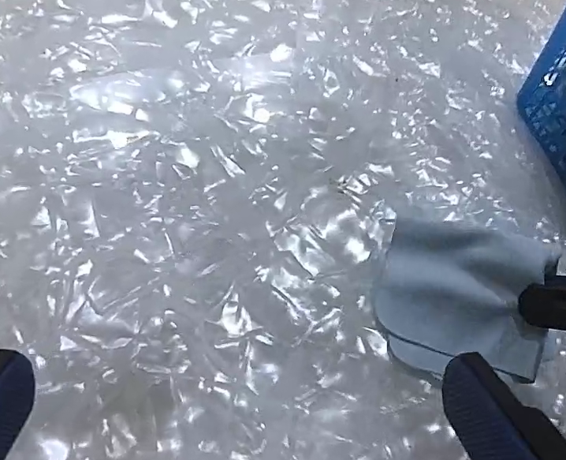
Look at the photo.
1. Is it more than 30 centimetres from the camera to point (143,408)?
no
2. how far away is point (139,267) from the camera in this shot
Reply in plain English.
Depth: 20.1 centimetres.
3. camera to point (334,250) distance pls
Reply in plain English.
About 22.7 centimetres.
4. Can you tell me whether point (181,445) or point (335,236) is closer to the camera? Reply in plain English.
Point (181,445) is the nearer one.
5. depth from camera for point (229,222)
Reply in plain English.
Roughly 22.1 centimetres.
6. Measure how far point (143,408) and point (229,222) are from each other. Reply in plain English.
approx 9.2 centimetres
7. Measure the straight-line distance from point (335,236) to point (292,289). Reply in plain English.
roughly 3.6 centimetres
